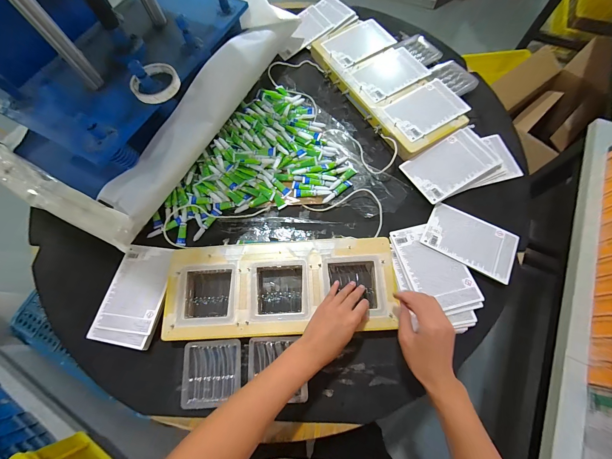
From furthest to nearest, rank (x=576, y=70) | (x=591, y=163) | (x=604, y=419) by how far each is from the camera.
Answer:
(x=576, y=70) > (x=591, y=163) > (x=604, y=419)

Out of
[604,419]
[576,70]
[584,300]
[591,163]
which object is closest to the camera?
[604,419]

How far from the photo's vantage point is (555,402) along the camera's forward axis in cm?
43.8

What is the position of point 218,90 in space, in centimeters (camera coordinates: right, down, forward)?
(-19.1, -30.2, 56.8)

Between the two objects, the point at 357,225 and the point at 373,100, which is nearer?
the point at 357,225

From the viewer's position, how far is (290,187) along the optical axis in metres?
0.58

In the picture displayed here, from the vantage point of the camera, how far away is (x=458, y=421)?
315 mm

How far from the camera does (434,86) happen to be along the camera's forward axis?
2.036 ft

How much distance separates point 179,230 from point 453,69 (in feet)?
2.53

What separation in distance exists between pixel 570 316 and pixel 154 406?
77.1cm

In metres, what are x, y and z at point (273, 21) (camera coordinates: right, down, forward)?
(-0.080, -0.504, 0.634)

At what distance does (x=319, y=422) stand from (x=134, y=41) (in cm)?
82.5

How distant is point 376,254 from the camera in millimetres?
494

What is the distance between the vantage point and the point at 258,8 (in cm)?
61.6

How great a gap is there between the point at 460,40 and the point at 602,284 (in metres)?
1.93

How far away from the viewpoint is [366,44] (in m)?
0.68

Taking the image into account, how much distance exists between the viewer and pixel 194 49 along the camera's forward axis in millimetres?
557

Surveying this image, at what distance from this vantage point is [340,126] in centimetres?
64.3

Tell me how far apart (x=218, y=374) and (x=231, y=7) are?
2.542 ft

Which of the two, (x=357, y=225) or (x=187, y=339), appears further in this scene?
(x=357, y=225)

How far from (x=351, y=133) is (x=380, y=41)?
0.915 feet

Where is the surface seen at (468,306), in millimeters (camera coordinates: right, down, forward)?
(292, 138, 468)

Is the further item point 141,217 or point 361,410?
point 141,217
